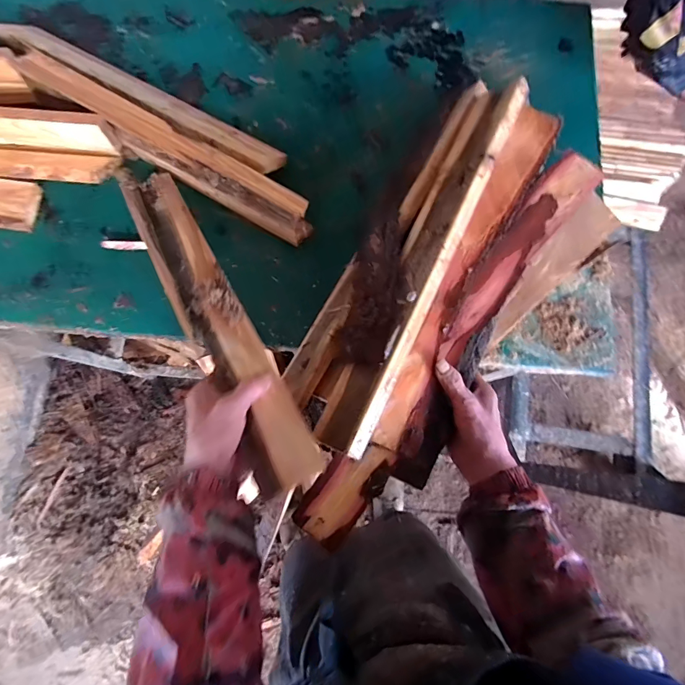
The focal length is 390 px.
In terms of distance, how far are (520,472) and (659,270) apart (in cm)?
159.3

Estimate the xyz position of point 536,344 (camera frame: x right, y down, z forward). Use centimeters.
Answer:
(27.8, 0.3, 55.2)

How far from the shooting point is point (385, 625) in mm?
474

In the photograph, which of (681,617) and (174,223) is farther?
(681,617)

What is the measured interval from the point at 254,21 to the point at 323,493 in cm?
79.6

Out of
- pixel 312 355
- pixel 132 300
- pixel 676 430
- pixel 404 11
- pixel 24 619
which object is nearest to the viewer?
pixel 312 355

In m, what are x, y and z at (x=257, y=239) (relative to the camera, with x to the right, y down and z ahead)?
(-0.129, -0.156, 0.593)

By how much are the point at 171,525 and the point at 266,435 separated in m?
0.112

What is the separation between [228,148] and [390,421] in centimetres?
44.1

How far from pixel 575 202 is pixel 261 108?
1.653ft

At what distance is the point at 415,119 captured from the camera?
586 mm

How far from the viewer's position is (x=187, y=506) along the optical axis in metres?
0.344

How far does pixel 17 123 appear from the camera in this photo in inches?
21.83

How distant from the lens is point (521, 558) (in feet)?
1.228

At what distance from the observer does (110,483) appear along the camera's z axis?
4.273ft

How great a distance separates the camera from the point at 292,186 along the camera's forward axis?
626mm

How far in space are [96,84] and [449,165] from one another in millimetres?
527

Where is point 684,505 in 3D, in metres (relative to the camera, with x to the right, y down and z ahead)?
(0.451, 0.215, 0.506)

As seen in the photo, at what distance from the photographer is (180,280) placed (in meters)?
0.489

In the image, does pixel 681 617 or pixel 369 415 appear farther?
pixel 681 617

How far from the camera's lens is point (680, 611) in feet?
4.089

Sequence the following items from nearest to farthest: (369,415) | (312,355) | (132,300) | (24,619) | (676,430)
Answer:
(369,415) → (312,355) → (132,300) → (24,619) → (676,430)
